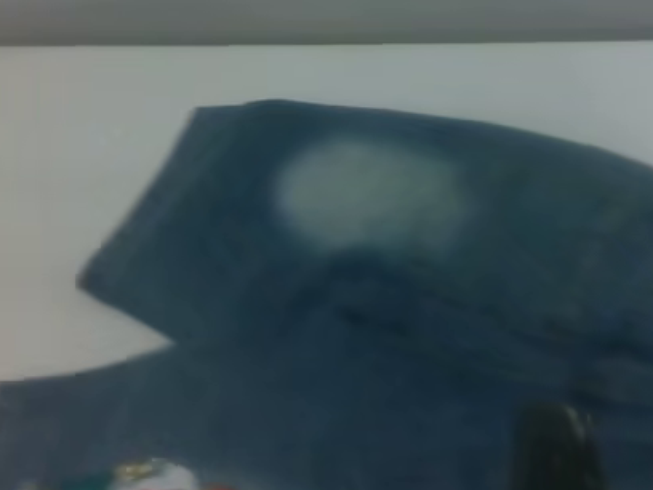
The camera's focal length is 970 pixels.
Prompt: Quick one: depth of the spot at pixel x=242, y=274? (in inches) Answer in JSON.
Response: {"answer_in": 27.2}

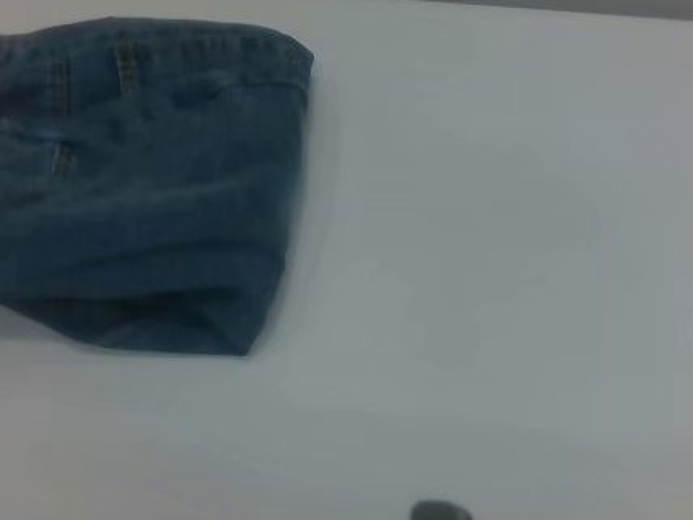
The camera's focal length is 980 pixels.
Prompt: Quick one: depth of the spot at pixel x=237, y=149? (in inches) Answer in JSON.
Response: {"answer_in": 24.9}

